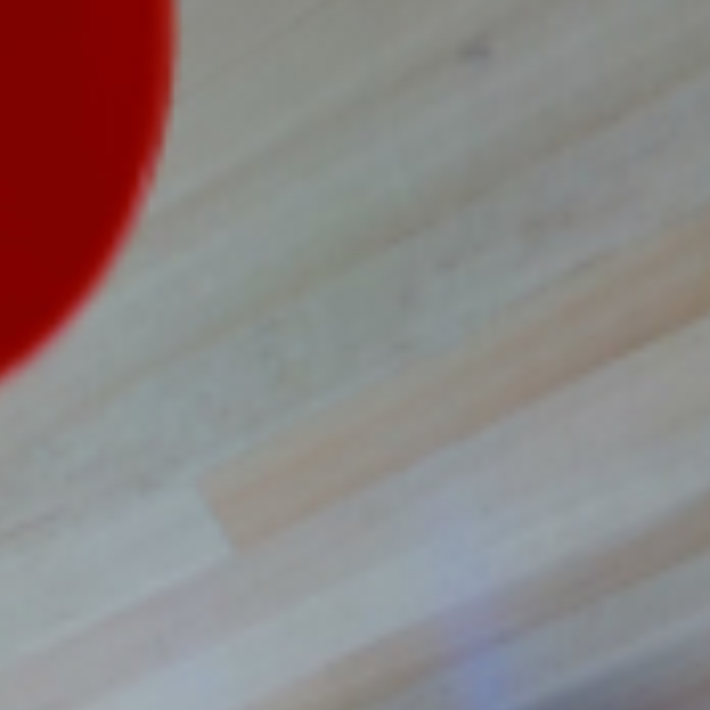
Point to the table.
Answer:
(469, 387)
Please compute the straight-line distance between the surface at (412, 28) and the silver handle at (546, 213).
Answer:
I'd need a view that shows the silver handle, and this one doesn't.
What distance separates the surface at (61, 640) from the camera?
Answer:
about 12.2 inches
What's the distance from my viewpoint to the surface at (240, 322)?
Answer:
about 9.6 inches
